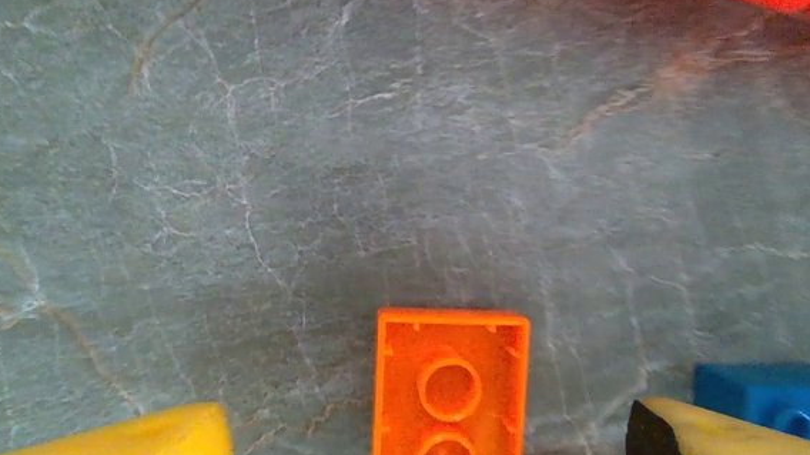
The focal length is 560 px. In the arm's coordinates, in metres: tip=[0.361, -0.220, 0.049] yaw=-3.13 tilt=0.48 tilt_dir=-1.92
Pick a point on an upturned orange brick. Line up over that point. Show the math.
Upturned orange brick: at (448, 437)
Going straight down, the gripper lands at: (404, 388)
Error right in the picture: about 0.009 m
Error up in the picture: about -0.011 m
Picture right, in the arm's axes = (cos(yaw), sin(yaw)) = (cos(-3.13), sin(-3.13)) = (-1.000, -0.012)
Picture up, in the arm's axes = (-sin(yaw), cos(yaw)) = (0.012, -1.000)
Move = error right * picture right + error up * picture up = 0.009 * (-1.000, -0.012) + (-0.011) * (0.012, -1.000) = (-0.009, 0.011) m
Target = tip + move = (0.361, -0.220) + (-0.009, 0.011) = (0.352, -0.209) m
Distance to move = sqrt((-0.009)^2 + 0.011^2) = 0.014 m
Lined up before moving (within 0.02 m)? 0.014 < 0.02, so yes
